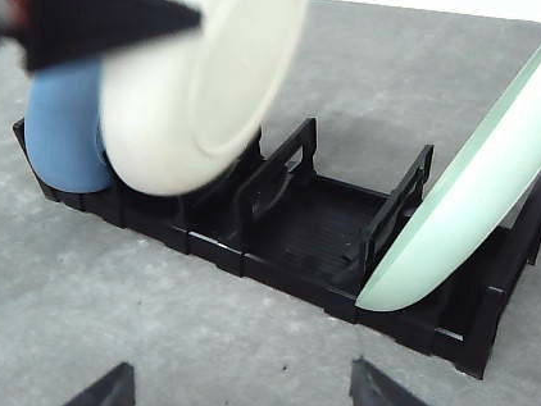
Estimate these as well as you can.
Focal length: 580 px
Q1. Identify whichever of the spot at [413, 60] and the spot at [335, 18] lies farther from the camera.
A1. the spot at [335, 18]

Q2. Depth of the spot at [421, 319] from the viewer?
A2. ~352 mm

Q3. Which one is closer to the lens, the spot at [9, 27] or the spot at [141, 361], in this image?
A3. the spot at [9, 27]

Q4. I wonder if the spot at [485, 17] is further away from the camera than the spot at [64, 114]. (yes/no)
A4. yes

